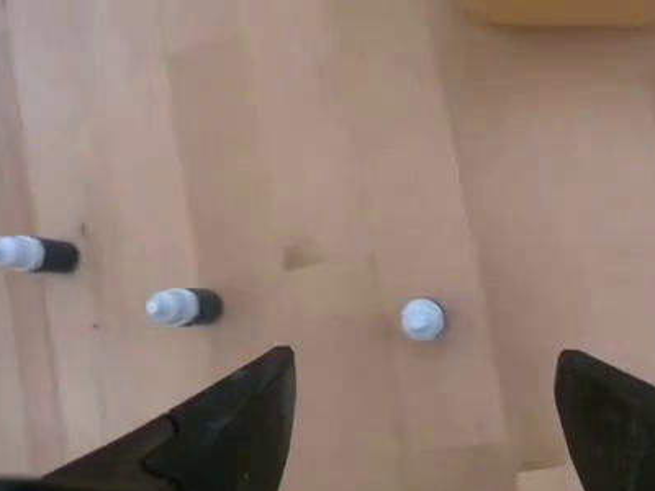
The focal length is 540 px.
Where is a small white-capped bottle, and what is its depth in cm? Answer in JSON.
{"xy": [423, 319], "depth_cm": 21.6}
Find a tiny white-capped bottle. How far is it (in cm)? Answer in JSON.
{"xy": [179, 308], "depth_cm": 23.9}
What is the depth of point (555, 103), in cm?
25.0
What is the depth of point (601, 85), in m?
0.247
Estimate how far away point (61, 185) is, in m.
0.298
